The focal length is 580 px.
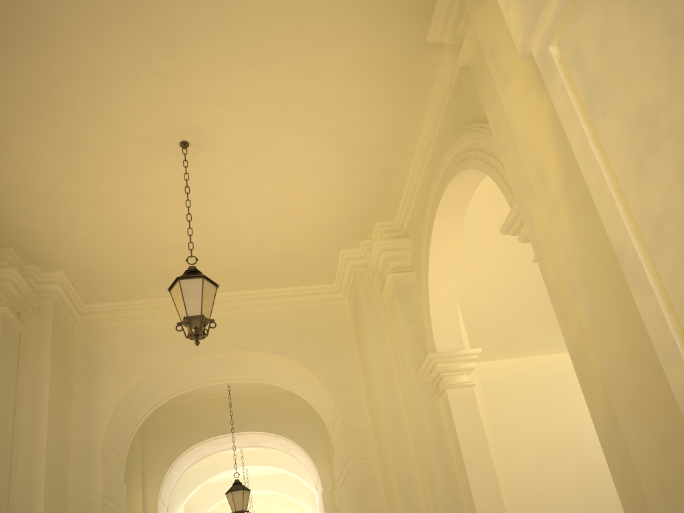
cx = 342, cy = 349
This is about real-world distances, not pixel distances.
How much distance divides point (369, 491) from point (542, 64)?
714 centimetres

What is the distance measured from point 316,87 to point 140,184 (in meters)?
2.49

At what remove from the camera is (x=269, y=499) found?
2558cm

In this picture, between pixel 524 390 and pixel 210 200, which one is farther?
pixel 524 390

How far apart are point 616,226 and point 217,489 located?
21276mm

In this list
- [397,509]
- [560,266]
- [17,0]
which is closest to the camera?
[560,266]

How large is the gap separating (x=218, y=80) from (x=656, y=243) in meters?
5.23

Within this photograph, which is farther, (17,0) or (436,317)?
(436,317)

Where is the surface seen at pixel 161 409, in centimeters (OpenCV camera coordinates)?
(-418, 138, 1358)

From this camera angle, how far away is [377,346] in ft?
28.4

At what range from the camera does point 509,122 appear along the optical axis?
146 inches

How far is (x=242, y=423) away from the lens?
44.7 feet

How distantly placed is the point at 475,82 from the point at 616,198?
11.0 ft

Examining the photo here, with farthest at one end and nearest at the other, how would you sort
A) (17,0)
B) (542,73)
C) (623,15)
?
1. (17,0)
2. (542,73)
3. (623,15)

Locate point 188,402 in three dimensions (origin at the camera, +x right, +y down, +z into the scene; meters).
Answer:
(-3.60, 1.23, 13.67)

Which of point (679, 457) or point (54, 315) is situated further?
point (54, 315)

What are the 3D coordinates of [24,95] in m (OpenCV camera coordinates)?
(-3.12, -2.50, 5.75)

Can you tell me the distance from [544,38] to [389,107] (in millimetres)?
4486

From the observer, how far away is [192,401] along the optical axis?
44.9 ft

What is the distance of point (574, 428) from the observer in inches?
568

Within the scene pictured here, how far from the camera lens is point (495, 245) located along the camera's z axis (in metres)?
9.90

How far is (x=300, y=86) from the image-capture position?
20.3 feet

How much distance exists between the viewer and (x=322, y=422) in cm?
1384
